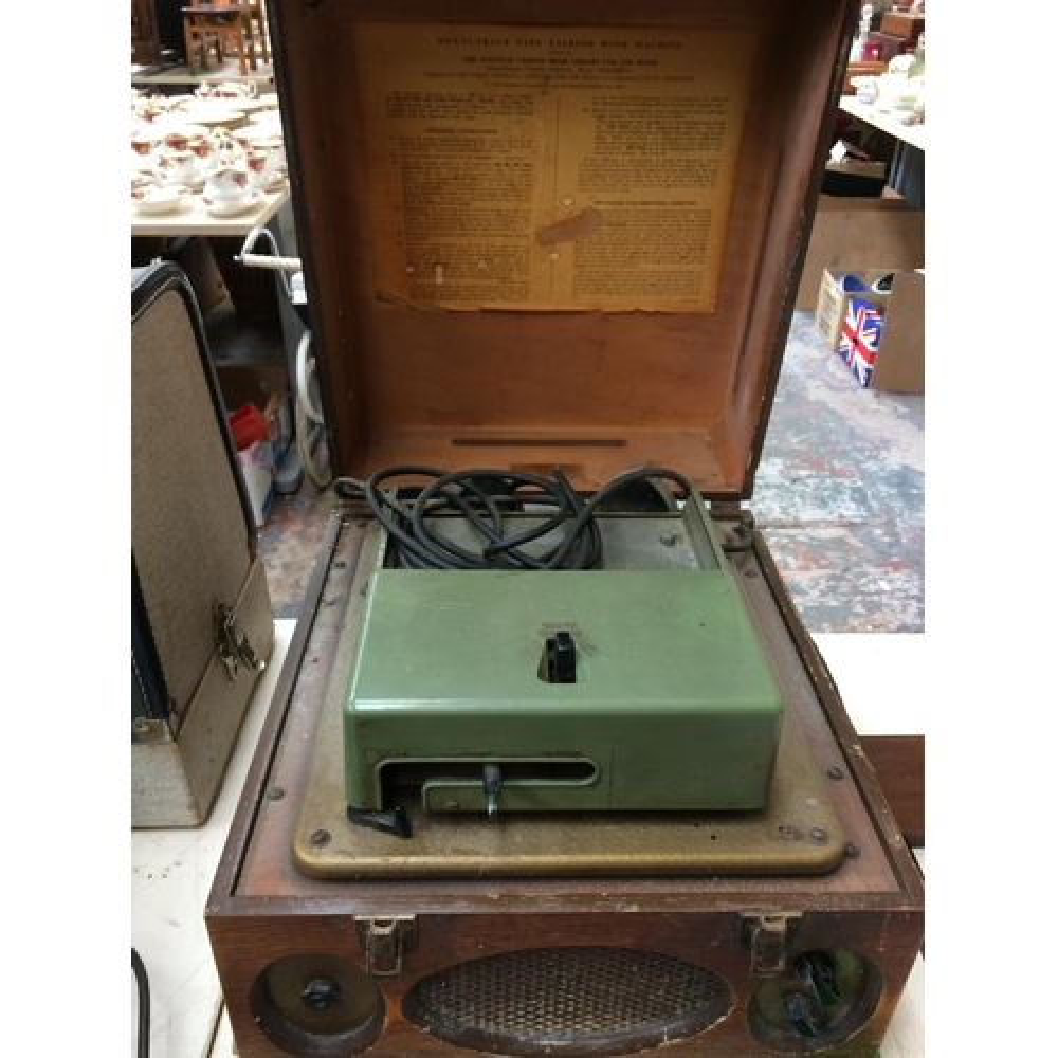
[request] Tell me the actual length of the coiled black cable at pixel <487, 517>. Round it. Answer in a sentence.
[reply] Tip to tip, the coiled black cable at pixel <487, 517> measures about 24 cm.
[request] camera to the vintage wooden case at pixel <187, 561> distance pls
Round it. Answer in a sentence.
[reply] The image puts the vintage wooden case at pixel <187, 561> at a depth of 91 cm.
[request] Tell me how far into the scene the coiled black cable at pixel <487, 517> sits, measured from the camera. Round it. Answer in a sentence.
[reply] The coiled black cable at pixel <487, 517> lies at roughly 94 cm from the camera.
